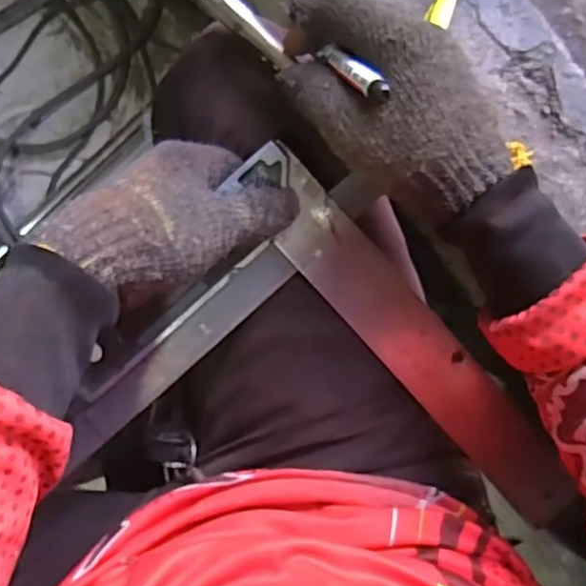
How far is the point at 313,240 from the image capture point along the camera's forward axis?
1.274 ft

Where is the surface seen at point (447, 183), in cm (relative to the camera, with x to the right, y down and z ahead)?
(7.6, -5.4, 31.2)

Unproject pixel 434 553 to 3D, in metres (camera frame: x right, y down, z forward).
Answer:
(0.081, 0.147, 0.372)

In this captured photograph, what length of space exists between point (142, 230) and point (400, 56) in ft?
0.495

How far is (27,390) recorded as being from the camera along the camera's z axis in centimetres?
28.7

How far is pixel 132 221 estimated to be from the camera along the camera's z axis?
0.308 m

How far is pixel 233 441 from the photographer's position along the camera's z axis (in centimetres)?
42.4

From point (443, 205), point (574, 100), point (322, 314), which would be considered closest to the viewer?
point (443, 205)

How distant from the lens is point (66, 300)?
297mm

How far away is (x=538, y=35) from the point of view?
54.6 cm

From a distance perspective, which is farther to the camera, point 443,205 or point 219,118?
point 219,118

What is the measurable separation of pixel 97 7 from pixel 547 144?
656 mm

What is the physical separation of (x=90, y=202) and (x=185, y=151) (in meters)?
0.065

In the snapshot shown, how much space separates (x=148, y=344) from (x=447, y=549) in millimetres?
212

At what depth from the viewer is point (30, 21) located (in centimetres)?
88.9

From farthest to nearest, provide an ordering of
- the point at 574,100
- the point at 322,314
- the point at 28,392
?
the point at 574,100, the point at 322,314, the point at 28,392

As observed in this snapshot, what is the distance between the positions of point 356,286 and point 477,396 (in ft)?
0.347

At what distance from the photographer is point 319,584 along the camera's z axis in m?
0.324

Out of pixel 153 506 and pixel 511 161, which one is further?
pixel 153 506

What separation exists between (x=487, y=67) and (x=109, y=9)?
580 millimetres

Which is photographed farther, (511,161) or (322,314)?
(322,314)

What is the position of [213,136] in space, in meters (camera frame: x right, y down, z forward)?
(-0.049, -0.098, 0.402)

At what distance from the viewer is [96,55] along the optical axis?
0.901 m
